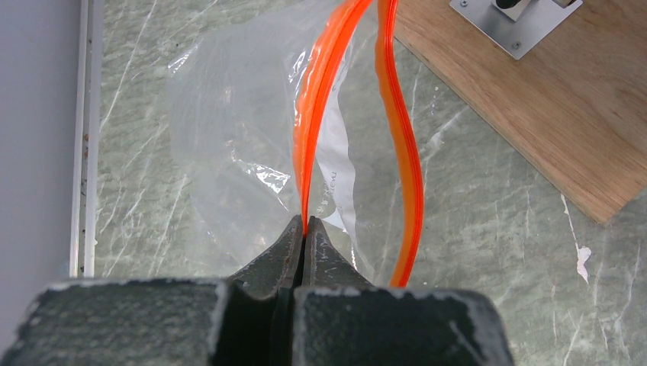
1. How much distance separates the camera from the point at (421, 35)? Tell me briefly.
Along the camera's viewing axis, the point at (421, 35) is 365 millimeters out.
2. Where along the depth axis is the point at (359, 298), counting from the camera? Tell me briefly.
Seen from the camera, the point at (359, 298) lies at a depth of 33 millimeters.
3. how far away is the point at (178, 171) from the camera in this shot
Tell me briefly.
The distance between the lens and the point at (178, 171) is 375 millimeters.
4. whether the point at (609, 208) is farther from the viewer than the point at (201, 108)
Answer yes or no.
no
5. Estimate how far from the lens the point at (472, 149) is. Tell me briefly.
The point at (472, 149) lies at roughly 346 millimeters from the camera.
